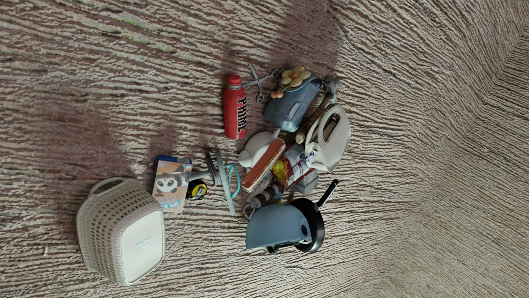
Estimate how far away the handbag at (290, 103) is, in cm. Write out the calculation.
Opposite edges: (313, 73), (281, 129)
Actual size ≈ 19.0 cm
Apparent size = √((313 − 281)² + (129 − 73)²) = 64 px
Focal length ≈ 380 px
Depth = focal length × actual size ÷ apparent size = 380 × 19.0 ÷ 64 = 112.8 cm
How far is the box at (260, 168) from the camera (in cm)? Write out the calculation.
Opposite edges: (283, 140), (243, 189)
Actual size ≈ 18.3 cm
Apparent size = √((283 − 243)² + (189 − 140)²) = 63 px
Depth = focal length × actual size ÷ apparent size = 380 × 18.3 ÷ 63 = 110.4 cm
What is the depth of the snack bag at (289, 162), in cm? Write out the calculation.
Opposite edges: (271, 172), (304, 147)
Actual size ≈ 13.1 cm
Apparent size = √((304 − 271)² + (172 − 147)²) = 41 px
Depth = focal length × actual size ÷ apparent size = 380 × 13.1 ÷ 41 = 121.4 cm
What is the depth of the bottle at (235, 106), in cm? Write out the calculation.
Opposite edges: (234, 74), (234, 139)
Actual size ≈ 17.6 cm
Apparent size = 139 − 74 = 65 px
Depth = focal length × actual size ÷ apparent size = 380 × 17.6 ÷ 65 = 102.9 cm
